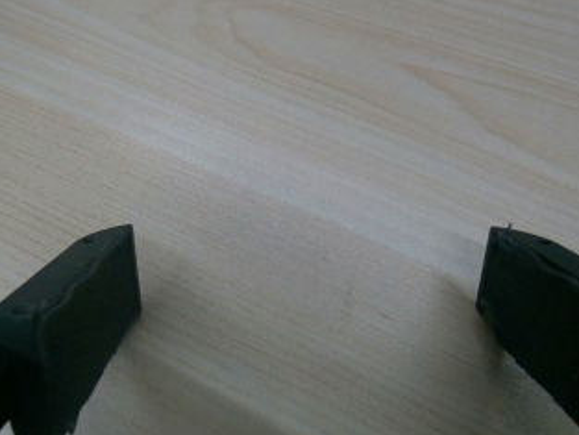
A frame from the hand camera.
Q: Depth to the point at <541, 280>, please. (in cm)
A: 7.0 centimeters
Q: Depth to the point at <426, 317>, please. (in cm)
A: 10.2 centimeters
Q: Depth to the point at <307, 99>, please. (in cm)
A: 13.6 centimeters
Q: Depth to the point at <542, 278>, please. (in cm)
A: 6.9 centimeters
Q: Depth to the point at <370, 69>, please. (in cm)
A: 14.3 centimeters
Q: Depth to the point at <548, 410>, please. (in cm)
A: 9.3 centimeters
